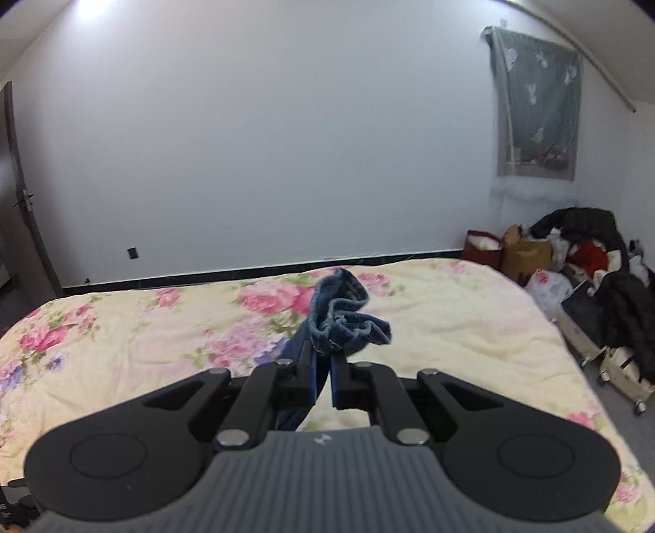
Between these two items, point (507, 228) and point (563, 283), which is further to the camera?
point (507, 228)

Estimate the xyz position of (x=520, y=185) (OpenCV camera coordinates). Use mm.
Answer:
(1401, -641, 1797)

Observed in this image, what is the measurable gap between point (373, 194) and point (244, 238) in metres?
0.847

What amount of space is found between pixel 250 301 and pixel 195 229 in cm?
132.8

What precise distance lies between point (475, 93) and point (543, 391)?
1.806 metres

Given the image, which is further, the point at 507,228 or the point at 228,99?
the point at 507,228

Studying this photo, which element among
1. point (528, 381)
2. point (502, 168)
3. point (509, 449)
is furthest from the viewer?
point (502, 168)

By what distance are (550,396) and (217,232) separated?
1892 mm

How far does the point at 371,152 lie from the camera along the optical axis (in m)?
1.667

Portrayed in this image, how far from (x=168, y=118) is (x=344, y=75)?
1.072 m

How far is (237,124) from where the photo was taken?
61.16 inches

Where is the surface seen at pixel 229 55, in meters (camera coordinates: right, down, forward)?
(-0.539, -1.249, 1.346)

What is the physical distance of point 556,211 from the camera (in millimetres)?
1743

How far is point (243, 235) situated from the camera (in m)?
1.888

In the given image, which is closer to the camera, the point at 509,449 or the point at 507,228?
the point at 509,449

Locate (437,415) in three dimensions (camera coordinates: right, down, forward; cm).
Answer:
(2.9, 3.6, 6.9)

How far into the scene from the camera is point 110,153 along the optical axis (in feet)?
5.083

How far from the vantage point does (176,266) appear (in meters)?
1.989

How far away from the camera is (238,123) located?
5.089 feet

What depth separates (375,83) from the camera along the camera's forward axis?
57.99 inches

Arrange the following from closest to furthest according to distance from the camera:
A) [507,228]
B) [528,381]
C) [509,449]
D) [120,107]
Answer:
[509,449] < [528,381] < [120,107] < [507,228]

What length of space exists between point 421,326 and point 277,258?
4.858 ft

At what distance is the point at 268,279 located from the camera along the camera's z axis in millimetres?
858
